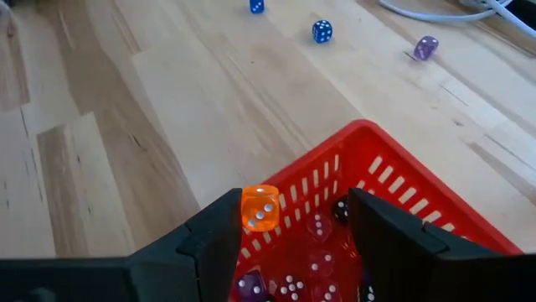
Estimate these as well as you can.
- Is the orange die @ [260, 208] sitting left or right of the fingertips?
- left
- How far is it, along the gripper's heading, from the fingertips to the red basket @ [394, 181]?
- approx. 2.7cm
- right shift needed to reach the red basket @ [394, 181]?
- yes
